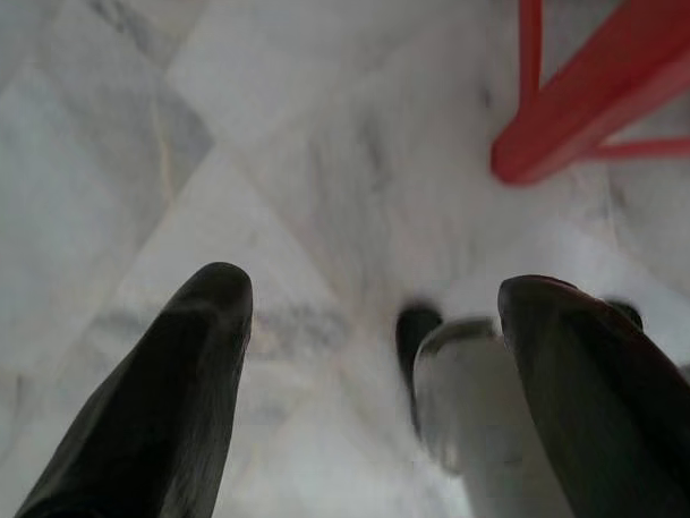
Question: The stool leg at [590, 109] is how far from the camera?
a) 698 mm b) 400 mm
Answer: b

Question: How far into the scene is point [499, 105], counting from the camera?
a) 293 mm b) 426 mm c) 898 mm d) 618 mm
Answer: d

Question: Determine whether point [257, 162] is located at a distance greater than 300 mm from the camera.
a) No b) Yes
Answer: b

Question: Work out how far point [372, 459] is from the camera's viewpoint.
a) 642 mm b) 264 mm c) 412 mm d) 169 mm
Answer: a

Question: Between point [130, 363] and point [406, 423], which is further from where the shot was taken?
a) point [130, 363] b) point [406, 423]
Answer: b

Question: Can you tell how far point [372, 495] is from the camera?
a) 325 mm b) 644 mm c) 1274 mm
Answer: b

